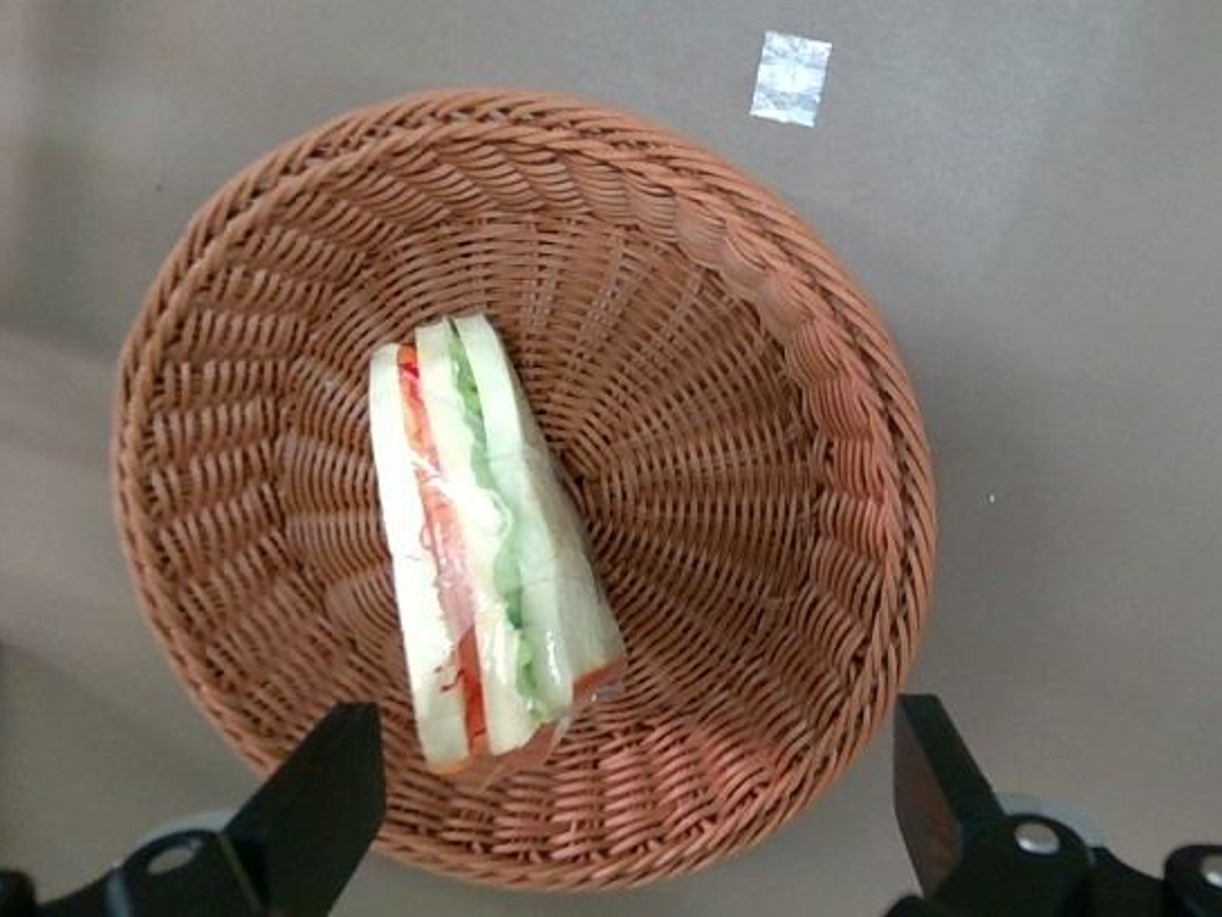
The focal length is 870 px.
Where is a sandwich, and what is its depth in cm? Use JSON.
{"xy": [483, 539], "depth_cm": 26.5}
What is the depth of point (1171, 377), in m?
0.325
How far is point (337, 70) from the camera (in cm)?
33.2
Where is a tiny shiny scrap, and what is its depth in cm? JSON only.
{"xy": [790, 77], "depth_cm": 31.7}
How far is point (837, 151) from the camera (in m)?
0.320
